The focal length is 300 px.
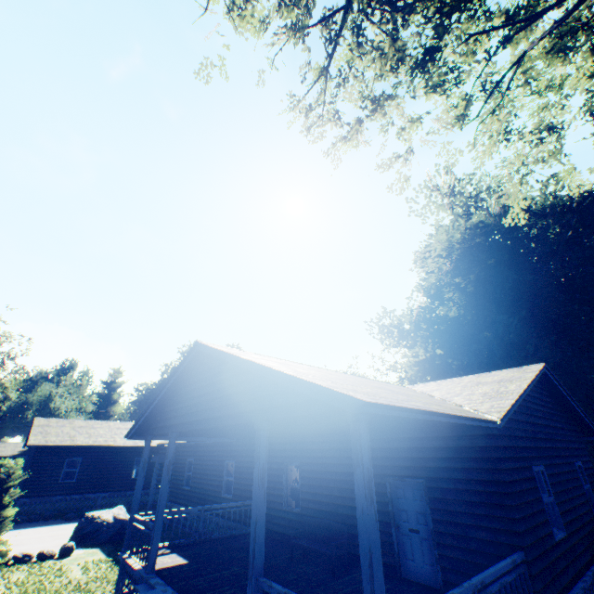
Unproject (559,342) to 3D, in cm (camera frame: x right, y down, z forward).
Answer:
(1906, 327, 2159)

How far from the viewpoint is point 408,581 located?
7.55 meters

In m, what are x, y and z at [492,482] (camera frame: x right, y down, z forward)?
(4.52, 4.29, 6.88)

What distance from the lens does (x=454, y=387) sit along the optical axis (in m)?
10.9

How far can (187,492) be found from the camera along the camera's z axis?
17.7 m

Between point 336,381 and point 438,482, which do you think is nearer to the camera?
point 336,381

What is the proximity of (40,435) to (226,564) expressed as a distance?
75.1ft

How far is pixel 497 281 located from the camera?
21.7 m

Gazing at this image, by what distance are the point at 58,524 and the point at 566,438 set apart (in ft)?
89.7

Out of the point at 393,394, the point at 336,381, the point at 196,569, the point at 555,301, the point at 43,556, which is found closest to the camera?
the point at 336,381

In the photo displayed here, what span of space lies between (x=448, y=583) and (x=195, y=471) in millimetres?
14937

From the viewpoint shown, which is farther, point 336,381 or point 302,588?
point 302,588

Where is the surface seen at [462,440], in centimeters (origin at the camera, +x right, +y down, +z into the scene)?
(423, 366, 759)

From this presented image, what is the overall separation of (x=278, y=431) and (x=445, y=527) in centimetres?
482

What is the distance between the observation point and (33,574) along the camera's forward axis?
10.8m

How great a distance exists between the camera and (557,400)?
12141 mm

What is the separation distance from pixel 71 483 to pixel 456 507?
27.8 meters

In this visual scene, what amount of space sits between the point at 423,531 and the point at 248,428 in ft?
17.3

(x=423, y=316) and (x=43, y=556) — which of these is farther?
(x=423, y=316)

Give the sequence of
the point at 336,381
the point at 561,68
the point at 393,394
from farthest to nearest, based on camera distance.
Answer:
1. the point at 561,68
2. the point at 393,394
3. the point at 336,381

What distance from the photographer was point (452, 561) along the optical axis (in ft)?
23.0

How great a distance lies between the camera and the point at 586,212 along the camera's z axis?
24.3 m

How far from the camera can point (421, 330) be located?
26766 mm
